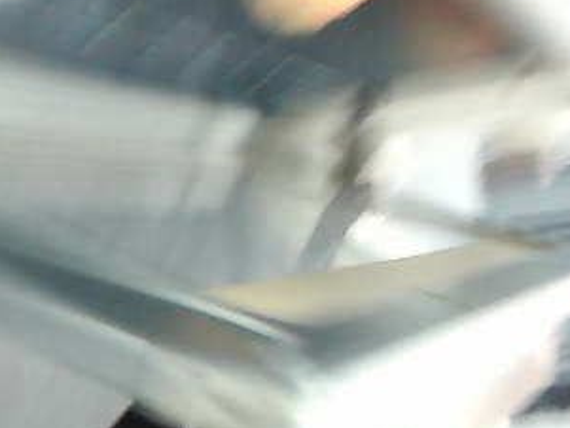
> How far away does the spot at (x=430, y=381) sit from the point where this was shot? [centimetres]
Measured from the camera, the spot at (x=430, y=381) is 12.3 cm away.
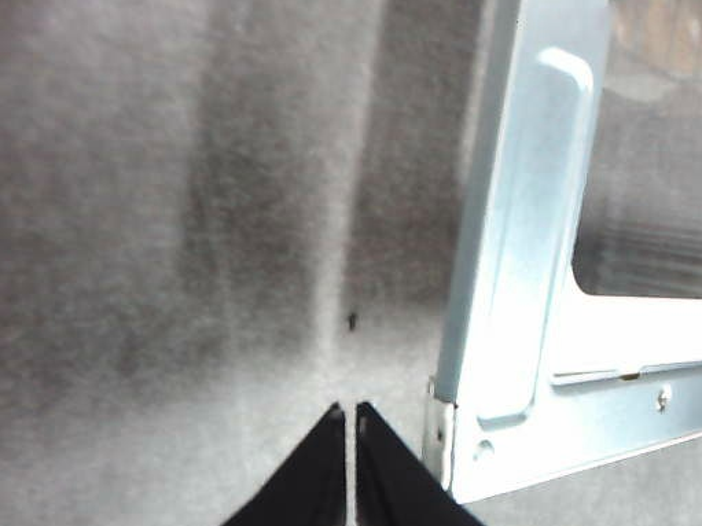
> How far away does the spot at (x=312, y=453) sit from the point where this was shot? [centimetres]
Measured from the camera, the spot at (x=312, y=453) is 9.7 cm away.
